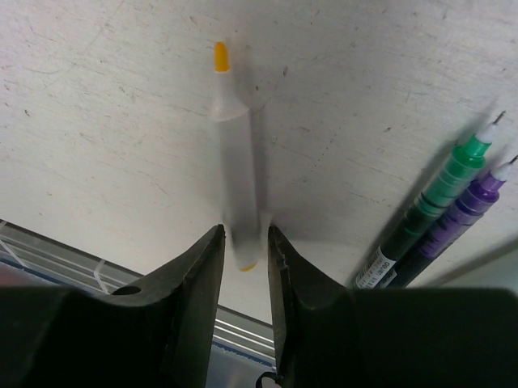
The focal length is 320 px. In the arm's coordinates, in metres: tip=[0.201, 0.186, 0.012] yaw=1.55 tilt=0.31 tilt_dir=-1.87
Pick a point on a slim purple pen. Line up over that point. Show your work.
Slim purple pen: at (481, 194)
Going straight down, the gripper lands at: (245, 234)
Offset right in the image ≈ 0.076 m
Offset up in the image ≈ 0.055 m
Image right, in the arm's axes = (cos(yaw), sin(yaw)) = (cos(1.55), sin(1.55)) = (0.021, 1.000)
Image up, in the arm's axes = (-sin(yaw), cos(yaw)) = (-1.000, 0.021)
Move = offset right × image right + offset up × image up = 0.076 × (0.021, 1.000) + 0.055 × (-1.000, 0.021) = (-0.053, 0.077) m
Target = tip + move = (0.201, 0.186) + (-0.053, 0.077) = (0.148, 0.263) m
Length of the move = √((-0.053)² + 0.077²) = 0.093 m
Already lined up (within 0.02 m)? 0.093 ≥ 0.02, so no
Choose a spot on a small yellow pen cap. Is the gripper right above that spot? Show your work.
Small yellow pen cap: at (220, 50)
Going straight down, the gripper lands at: (245, 234)
Offset right in the image ≈ -0.005 m
Offset up in the image ≈ 0.084 m
Image right, in the arm's axes = (cos(yaw), sin(yaw)) = (cos(1.55), sin(1.55)) = (0.021, 1.000)
Image up, in the arm's axes = (-sin(yaw), cos(yaw)) = (-1.000, 0.021)
Move = offset right × image right + offset up × image up = -0.005 × (0.021, 1.000) + 0.084 × (-1.000, 0.021) = (-0.084, -0.003) m
Target = tip + move = (0.201, 0.186) + (-0.084, -0.003) = (0.117, 0.183) m
Length of the move = √((-0.084)² + (-0.003)²) = 0.084 m
Lined up (within 0.02 m)? 0.084 ≥ 0.02, so no
